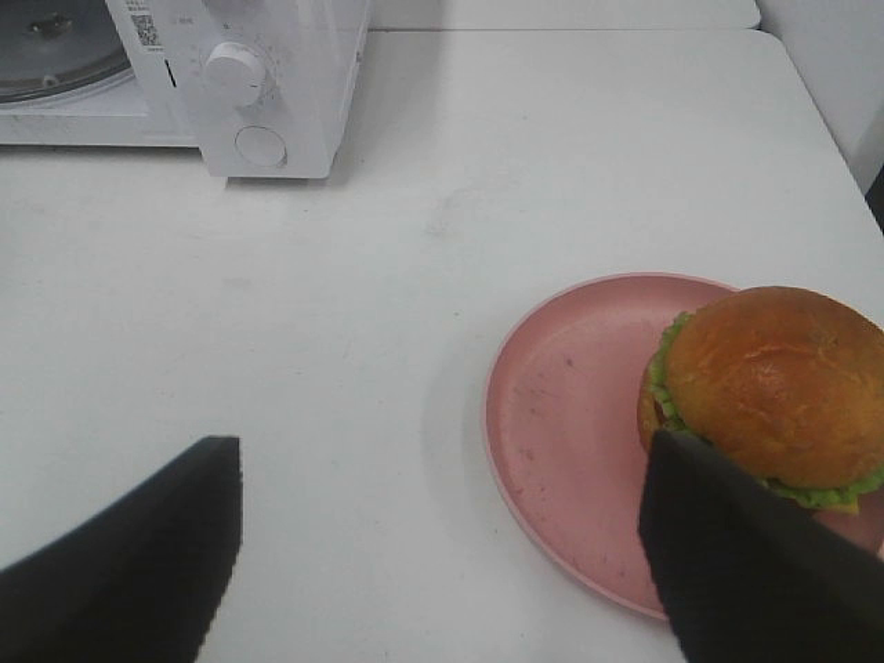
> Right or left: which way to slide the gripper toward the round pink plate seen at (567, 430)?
right
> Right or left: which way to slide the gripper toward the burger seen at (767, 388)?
right
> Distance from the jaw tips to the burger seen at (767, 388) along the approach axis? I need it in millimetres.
163 mm
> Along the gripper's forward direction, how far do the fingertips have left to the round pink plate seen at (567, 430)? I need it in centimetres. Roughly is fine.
23 cm
